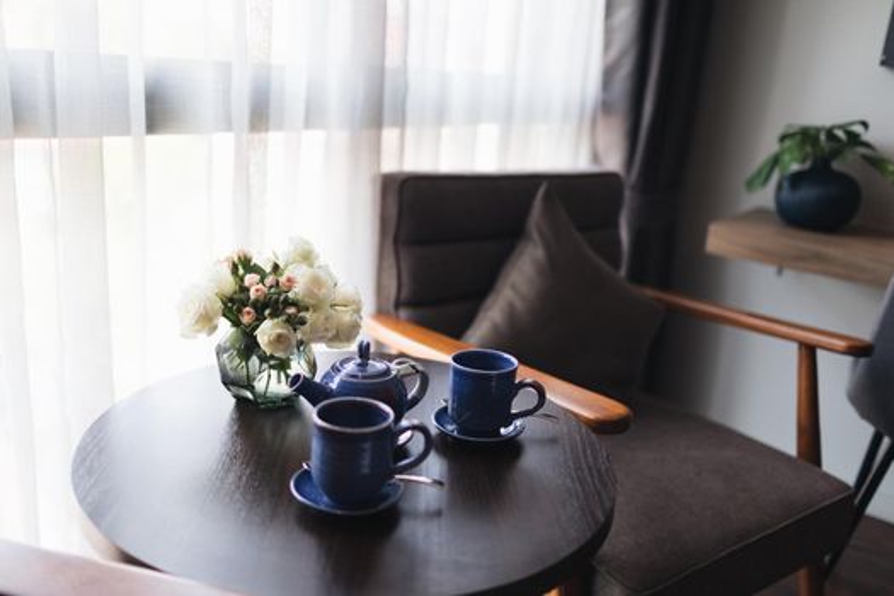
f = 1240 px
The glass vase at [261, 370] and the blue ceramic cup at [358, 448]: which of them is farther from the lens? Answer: glass vase
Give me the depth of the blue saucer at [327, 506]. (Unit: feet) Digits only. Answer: 4.4
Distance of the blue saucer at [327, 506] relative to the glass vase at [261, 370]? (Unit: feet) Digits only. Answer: 0.8
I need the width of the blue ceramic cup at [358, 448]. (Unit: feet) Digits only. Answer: 0.4
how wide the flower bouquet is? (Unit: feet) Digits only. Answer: 0.7
